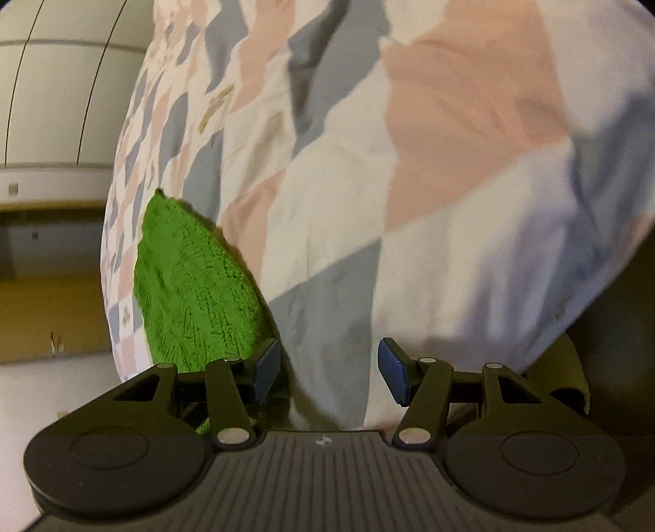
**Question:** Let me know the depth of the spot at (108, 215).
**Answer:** Maybe 44.5 in.

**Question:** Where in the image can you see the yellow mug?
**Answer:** This image doesn't seem to have a yellow mug in it.

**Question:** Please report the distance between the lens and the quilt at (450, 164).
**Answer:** About 6.0 in from the camera.

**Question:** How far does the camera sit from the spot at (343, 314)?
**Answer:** It's 8.5 in away.

